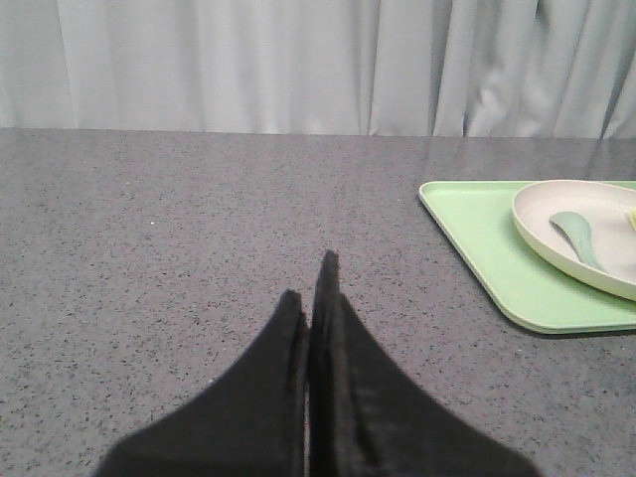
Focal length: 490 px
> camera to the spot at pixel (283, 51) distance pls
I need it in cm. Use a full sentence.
The spot at pixel (283, 51) lies at roughly 72.1 cm from the camera.
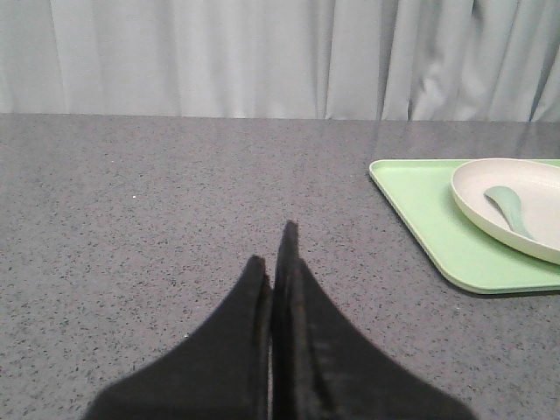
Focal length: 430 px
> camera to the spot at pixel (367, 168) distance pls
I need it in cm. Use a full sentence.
The spot at pixel (367, 168) lies at roughly 62.0 cm from the camera.
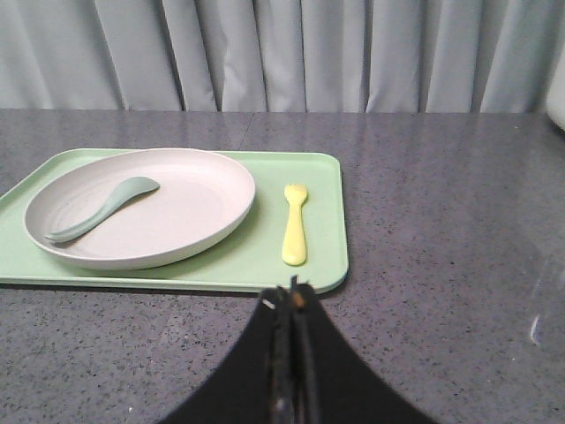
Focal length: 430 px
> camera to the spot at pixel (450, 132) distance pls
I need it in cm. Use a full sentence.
The spot at pixel (450, 132) lies at roughly 66.3 cm from the camera.
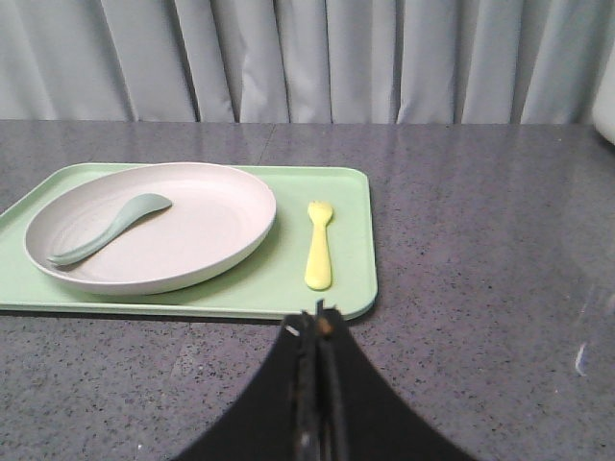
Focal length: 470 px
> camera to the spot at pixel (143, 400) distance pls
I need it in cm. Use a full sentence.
The spot at pixel (143, 400) lies at roughly 30.1 cm from the camera.
